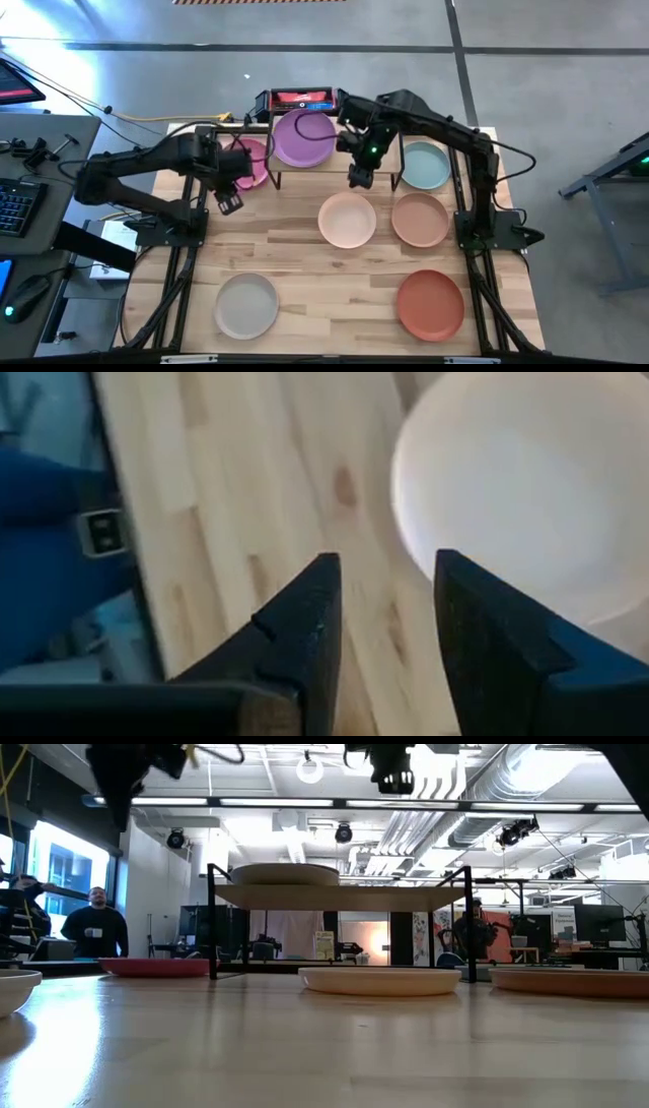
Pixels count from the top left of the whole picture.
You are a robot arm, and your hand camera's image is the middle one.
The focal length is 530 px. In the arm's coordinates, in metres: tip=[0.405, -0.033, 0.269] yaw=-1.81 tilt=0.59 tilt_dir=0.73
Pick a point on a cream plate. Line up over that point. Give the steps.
Cream plate: pixel (548, 484)
Going straight down, the gripper lands at: (558, 498)
Gap right in the image ≈ -0.006 m
Gap up in the image ≈ 0.010 m
Image right, in the arm's axes = (cos(yaw), sin(yaw)) = (cos(-1.81), sin(-1.81)) = (-0.237, -0.972)
Image up, in the arm's axes = (-sin(yaw), cos(yaw)) = (0.972, -0.237)
Move = gap right * image right + gap up * image up = -0.006 * (-0.237, -0.972) + 0.010 * (0.972, -0.237) = (0.011, 0.003) m
Target = tip + move = (0.405, -0.033) + (0.011, 0.003) = (0.416, -0.030) m
Length of the move = sqrt(0.011^2 + 0.003^2) = 0.011 m
Lined up already (within 0.02 m)? 0.011 < 0.02, so yes
